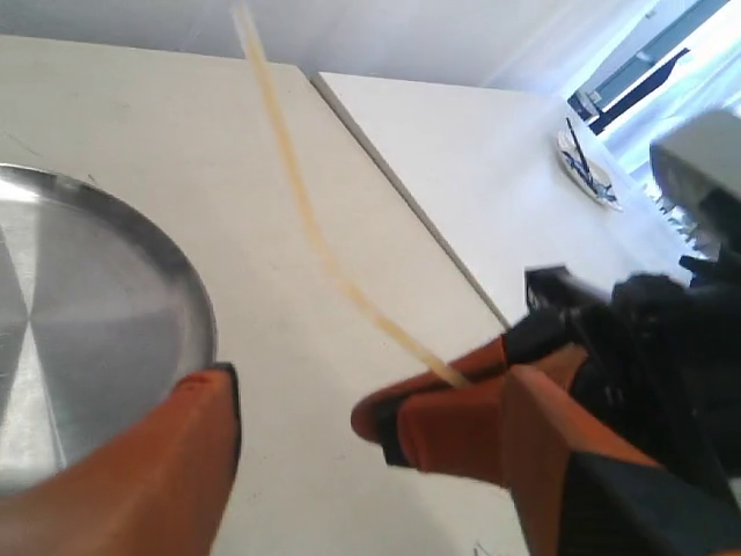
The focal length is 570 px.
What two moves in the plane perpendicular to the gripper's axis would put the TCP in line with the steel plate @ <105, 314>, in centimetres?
left: 19.7 centimetres, down: 12.1 centimetres

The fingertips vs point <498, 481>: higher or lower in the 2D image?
higher

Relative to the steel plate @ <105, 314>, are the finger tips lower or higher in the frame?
lower

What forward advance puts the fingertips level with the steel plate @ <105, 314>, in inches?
about 11.1 inches

